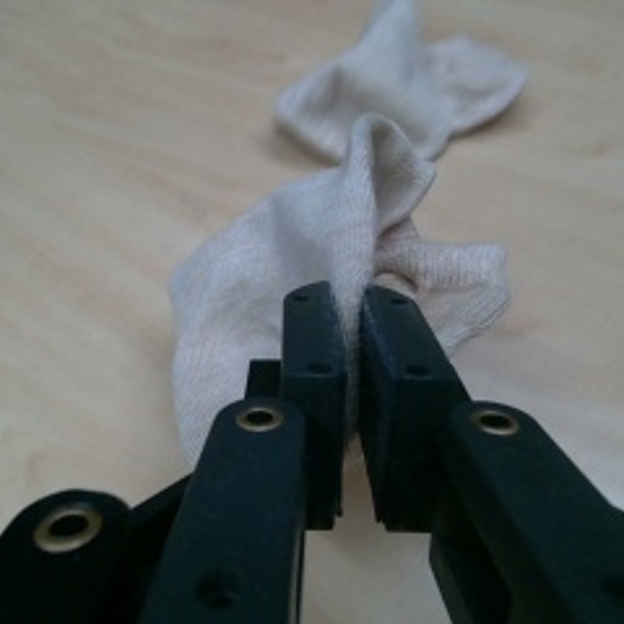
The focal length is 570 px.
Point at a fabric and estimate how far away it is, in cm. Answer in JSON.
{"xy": [443, 84], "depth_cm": 26.1}
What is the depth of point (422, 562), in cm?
14.3
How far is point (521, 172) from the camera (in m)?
0.23
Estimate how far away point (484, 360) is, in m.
0.18
